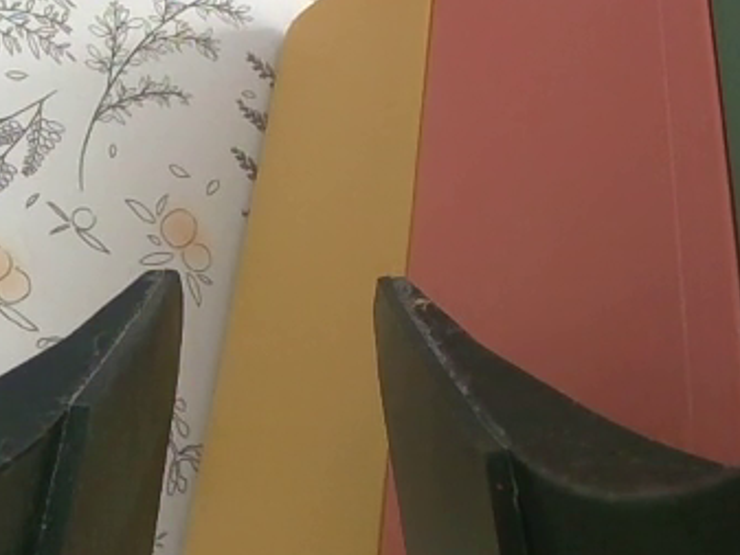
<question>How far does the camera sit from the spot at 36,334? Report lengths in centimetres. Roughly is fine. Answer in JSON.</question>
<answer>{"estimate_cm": 21}</answer>
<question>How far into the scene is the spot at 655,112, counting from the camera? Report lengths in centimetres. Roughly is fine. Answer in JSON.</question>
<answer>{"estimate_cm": 16}</answer>
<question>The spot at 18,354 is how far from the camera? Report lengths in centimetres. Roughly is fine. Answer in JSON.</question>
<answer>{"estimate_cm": 21}</answer>
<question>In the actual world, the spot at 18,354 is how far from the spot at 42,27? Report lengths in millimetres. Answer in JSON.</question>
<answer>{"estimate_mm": 94}</answer>
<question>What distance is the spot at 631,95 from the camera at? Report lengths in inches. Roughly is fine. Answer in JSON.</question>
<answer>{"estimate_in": 7}</answer>
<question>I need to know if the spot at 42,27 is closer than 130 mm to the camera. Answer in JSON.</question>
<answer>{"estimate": false}</answer>
